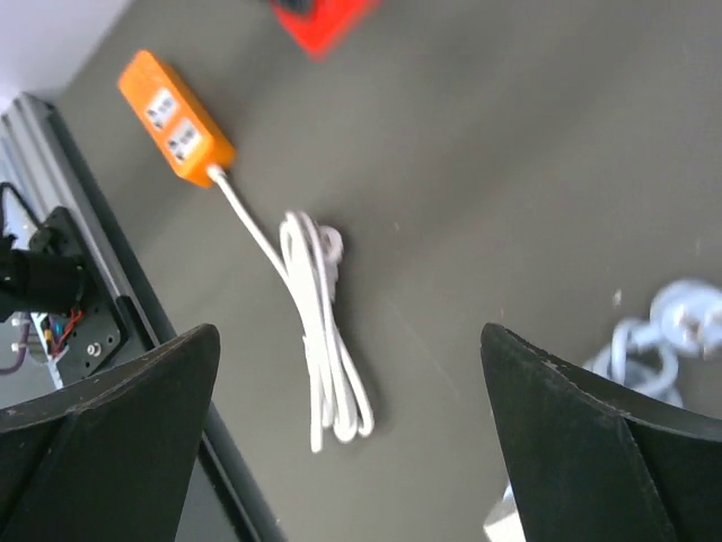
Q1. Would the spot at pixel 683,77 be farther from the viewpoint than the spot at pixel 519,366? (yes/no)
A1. yes

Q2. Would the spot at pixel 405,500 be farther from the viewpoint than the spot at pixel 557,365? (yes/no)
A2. yes

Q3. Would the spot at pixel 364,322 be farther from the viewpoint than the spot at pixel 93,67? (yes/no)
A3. no

